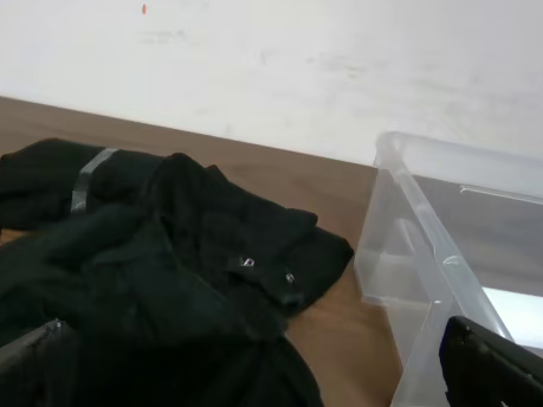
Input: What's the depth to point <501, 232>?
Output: 0.403 meters
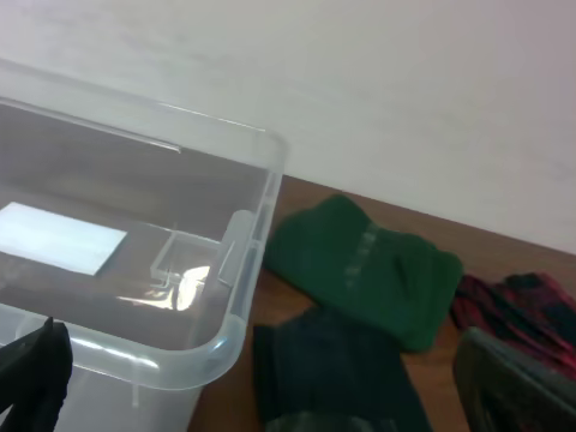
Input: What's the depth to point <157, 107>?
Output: 0.360 meters
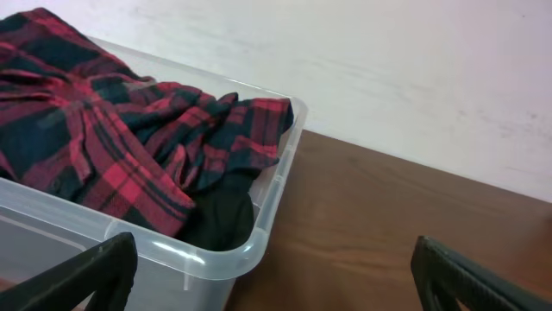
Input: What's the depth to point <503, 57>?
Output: 0.496 meters
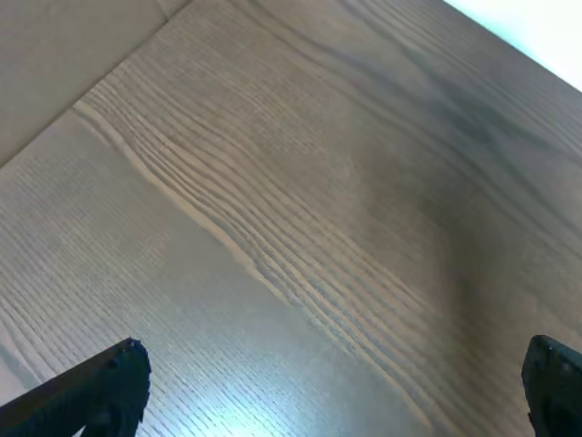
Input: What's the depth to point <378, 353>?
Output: 0.333 meters
